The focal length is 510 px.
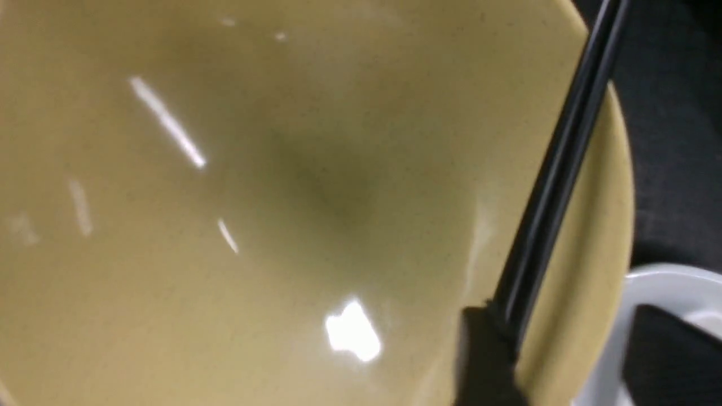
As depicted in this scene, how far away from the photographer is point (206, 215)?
9.51 inches

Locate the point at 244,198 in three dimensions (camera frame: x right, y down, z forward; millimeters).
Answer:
(-60, -6, 242)

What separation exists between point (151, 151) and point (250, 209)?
50 mm

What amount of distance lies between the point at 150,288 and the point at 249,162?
7.1 cm

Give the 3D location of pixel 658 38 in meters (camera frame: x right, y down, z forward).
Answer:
(0.129, -0.078, 0.232)

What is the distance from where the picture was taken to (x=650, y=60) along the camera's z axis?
0.23 meters

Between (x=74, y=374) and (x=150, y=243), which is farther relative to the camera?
(x=150, y=243)

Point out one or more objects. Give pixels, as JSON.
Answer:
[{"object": "chopsticks", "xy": [558, 168]}]

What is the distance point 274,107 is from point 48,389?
14.5 centimetres

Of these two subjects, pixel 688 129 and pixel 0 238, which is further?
pixel 688 129

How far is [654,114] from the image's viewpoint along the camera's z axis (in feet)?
0.77

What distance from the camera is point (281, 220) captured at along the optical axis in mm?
239

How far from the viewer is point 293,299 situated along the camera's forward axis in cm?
23.3

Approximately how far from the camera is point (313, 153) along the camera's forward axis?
0.23 m

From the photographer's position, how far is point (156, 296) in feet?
0.74

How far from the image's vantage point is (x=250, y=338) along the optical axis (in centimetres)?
22.6

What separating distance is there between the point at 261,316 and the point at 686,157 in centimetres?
20.8
